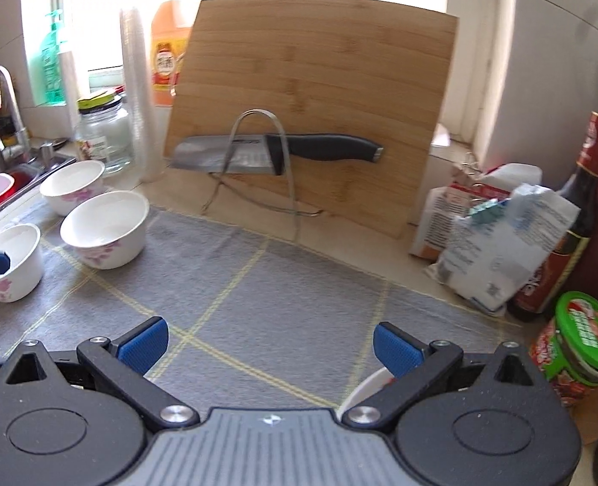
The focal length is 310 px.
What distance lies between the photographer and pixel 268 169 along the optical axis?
35.8 centimetres

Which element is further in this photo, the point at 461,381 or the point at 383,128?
the point at 383,128

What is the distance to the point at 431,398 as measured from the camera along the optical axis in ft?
0.195

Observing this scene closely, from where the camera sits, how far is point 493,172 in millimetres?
314

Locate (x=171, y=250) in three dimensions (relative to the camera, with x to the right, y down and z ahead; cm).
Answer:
(-14.9, 0.8, 35.1)

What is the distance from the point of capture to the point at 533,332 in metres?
0.282

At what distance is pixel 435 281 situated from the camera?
0.347 meters

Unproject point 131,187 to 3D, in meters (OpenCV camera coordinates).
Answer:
(-0.273, -0.092, 0.466)

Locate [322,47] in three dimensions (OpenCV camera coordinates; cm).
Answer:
(3.0, -21.6, 30.6)

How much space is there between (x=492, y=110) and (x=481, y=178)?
0.317 ft

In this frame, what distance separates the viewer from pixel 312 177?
1.127 feet

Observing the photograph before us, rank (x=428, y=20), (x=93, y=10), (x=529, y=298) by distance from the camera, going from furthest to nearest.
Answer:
(x=93, y=10), (x=529, y=298), (x=428, y=20)

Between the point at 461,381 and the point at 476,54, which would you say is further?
the point at 476,54

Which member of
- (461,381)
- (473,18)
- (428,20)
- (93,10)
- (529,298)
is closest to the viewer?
(461,381)

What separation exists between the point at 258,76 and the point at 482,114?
317mm

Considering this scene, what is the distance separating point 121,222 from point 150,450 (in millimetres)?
378

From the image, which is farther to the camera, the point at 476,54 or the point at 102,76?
the point at 102,76

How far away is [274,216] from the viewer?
41.6 centimetres

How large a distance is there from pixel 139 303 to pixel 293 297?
15.7 centimetres

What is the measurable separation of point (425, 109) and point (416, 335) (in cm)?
22.0

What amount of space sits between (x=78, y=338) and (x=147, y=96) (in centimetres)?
35.4

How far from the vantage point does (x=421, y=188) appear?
386mm

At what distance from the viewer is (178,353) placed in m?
0.252
